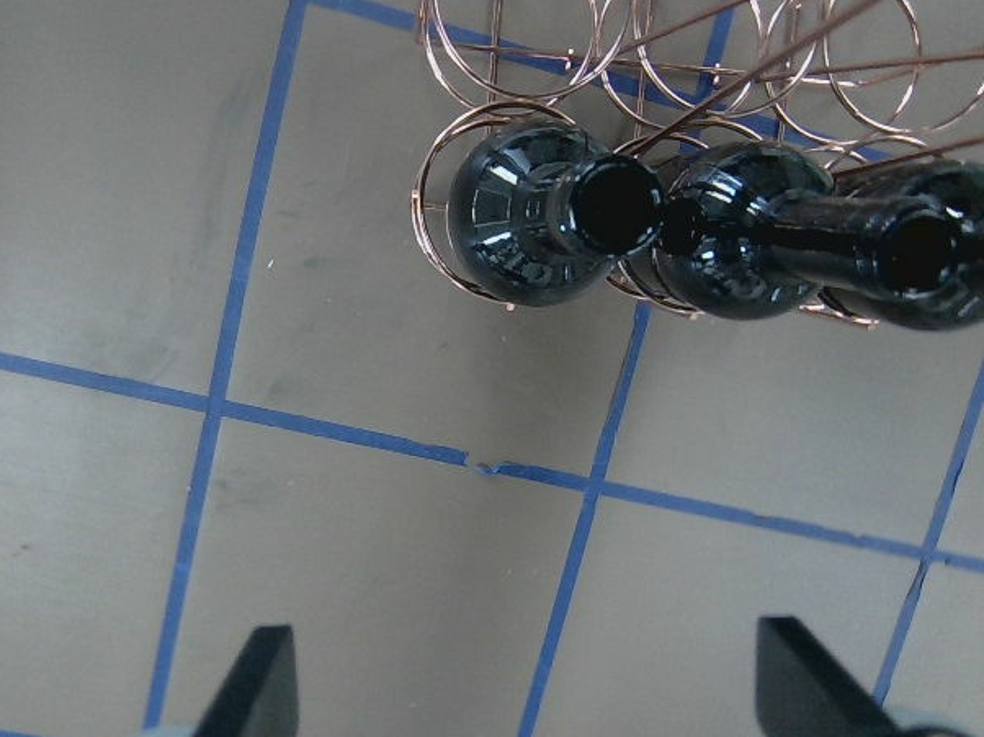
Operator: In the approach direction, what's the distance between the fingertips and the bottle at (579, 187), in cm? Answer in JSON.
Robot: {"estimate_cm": 5}
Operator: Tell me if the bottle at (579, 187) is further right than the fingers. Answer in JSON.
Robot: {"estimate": true}
